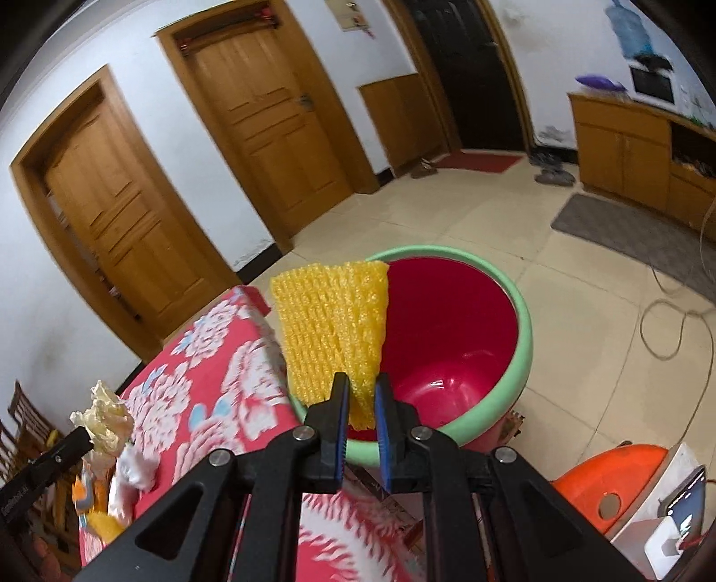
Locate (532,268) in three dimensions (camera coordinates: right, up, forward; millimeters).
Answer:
(671, 164, 901)

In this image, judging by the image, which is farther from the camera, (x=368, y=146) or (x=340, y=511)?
(x=368, y=146)

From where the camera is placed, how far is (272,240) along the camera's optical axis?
1.832m

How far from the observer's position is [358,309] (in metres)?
0.122

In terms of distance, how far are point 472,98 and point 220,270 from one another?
2.505 metres

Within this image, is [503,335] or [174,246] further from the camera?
[174,246]

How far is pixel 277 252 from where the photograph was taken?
1877 millimetres

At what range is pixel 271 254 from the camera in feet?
6.091

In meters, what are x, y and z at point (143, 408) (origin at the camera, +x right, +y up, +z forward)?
(-0.341, -0.153, 0.316)

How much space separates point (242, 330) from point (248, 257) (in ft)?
5.297

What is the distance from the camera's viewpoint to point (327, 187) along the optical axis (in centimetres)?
213.8

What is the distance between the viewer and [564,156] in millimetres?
1367

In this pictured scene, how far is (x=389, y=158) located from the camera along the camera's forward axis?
2.055m

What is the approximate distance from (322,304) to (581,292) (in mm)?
996

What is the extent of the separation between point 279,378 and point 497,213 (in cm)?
140.3

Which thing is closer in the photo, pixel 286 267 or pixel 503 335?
pixel 503 335

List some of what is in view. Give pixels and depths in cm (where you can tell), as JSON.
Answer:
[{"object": "red bin", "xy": [506, 394], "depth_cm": 15.9}, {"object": "yellow foam net", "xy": [333, 332]}]

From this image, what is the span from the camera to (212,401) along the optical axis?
262 mm
